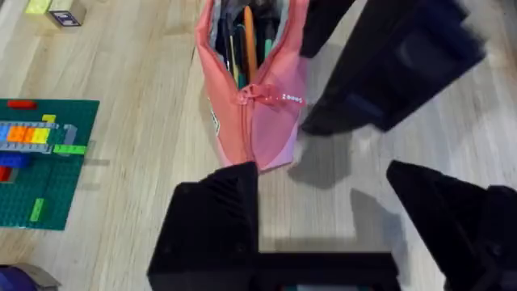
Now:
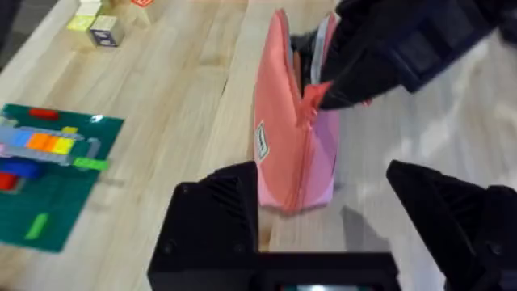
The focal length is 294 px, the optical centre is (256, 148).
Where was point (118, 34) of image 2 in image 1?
[79, 11]
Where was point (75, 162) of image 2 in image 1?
[55, 150]
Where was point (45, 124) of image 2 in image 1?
[26, 115]
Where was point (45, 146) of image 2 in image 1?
[24, 138]
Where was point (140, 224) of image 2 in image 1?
[129, 196]
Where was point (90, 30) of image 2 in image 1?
[48, 12]
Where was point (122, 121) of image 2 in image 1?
[98, 102]
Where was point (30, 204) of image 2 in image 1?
[27, 191]
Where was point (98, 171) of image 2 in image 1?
[82, 155]
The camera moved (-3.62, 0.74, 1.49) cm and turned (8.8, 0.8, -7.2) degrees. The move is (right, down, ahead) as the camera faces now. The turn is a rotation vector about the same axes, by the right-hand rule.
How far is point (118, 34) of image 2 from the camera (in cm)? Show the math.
In image 1: (79, 11)
Lens distortion: small
Without the rotation = (79, 11) rotated by (-8.8, -0.8, 7.2) degrees = (99, 42)
Shift in x = 99 − 118 = -19 px
Pixels from centre = 99 − 256 = -157 px
Depth = (focal length × move right − pixels from centre × move ahead) / shift = (294 × (-3.62) − (-157) × 1.49) / (-19) = (-1064.28 − (-233.93)) / (-19) = -830.35 / (-19) = 43.7 cm
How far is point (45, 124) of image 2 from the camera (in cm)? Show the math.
In image 1: (26, 115)
Lens distortion: small
Without the rotation = (26, 115) rotated by (-8.8, -0.8, 7.2) degrees = (25, 131)
Shift in x = 25 − 45 = -20 px
Pixels from centre = 25 − 256 = -231 px
Depth = (focal length × move right − pixels from centre × move ahead) / shift = (294 × (-3.62) − (-231) × 1.49) / (-20) = (-1064.28 − (-344.19)) / (-20) = -720.09 / (-20) = 36.0 cm
